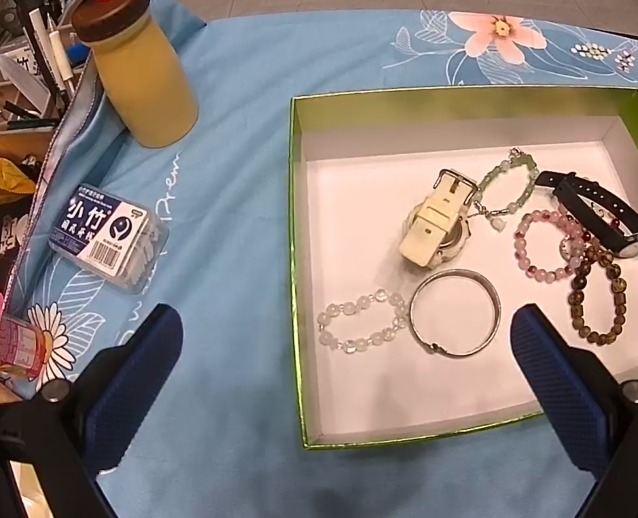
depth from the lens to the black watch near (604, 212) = 10.3 inches
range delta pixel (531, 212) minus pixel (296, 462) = 1.6 inches
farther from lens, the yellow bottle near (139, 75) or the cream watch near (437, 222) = the yellow bottle
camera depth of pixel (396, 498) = 8.4 inches
